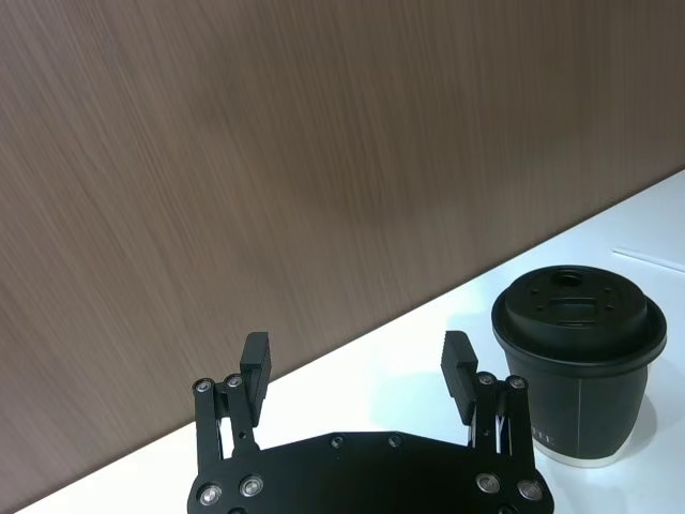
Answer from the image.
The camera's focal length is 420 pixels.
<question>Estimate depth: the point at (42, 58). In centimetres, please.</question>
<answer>27.2 cm</answer>
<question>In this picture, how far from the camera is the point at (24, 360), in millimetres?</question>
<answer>321 mm</answer>
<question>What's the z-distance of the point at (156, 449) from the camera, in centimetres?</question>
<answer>38.0 cm</answer>
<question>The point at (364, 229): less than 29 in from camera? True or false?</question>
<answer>true</answer>
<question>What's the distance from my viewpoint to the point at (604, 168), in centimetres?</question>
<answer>53.6 cm</answer>
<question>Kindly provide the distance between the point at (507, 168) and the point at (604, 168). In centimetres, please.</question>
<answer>16.8 cm</answer>
